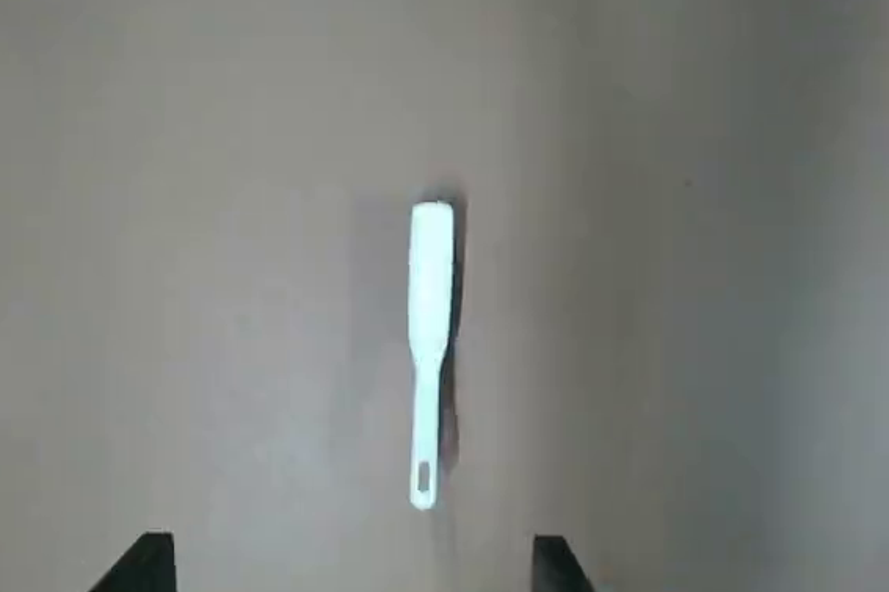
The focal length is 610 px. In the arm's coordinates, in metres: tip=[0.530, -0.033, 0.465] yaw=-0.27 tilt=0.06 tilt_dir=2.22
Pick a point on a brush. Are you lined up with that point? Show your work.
Brush: pixel (427, 348)
Where the gripper would land: (412, 357)
Gap right in the image: about 0.014 m
Gap up in the image: about 0.015 m
Image right, in the arm's axes = (cos(yaw), sin(yaw)) = (cos(-0.27), sin(-0.27)) = (0.964, -0.267)
Image up, in the arm's axes = (-sin(yaw), cos(yaw)) = (0.267, 0.964)
Move = gap right * image right + gap up * image up = 0.014 * (0.964, -0.267) + 0.015 * (0.267, 0.964) = (0.018, 0.011) m
Target = tip + move = (0.530, -0.033) + (0.018, 0.011) = (0.548, -0.022) m
Distance to move = sqrt(0.018^2 + 0.011^2) = 0.021 m
Lined up (within 0.02 m)? 0.021 >= 0.02, so no
